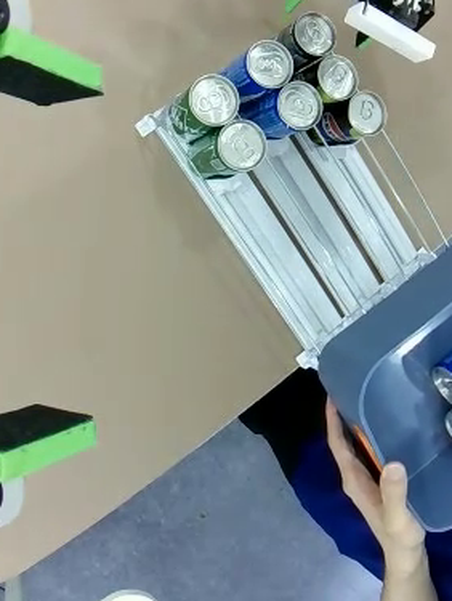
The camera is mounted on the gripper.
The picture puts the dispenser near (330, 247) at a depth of 75.0 cm.
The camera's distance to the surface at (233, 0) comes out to 67.3 cm.
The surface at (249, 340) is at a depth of 73.5 cm.
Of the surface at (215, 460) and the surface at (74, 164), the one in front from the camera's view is the surface at (74, 164).
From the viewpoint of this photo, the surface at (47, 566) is 160.8 cm away.
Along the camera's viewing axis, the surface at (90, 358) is 67.8 cm out.
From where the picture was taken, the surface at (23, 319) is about 64.8 cm away.
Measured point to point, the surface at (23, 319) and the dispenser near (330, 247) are 39.8 cm apart.
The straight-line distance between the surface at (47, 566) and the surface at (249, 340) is 130.5 cm.
